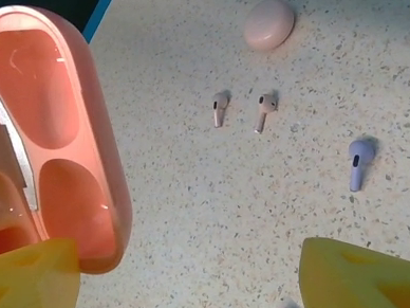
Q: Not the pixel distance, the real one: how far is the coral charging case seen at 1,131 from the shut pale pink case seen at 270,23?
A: 29.8 cm
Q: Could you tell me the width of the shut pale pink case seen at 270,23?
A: 4.9 cm
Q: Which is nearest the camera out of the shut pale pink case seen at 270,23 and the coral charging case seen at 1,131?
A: The coral charging case
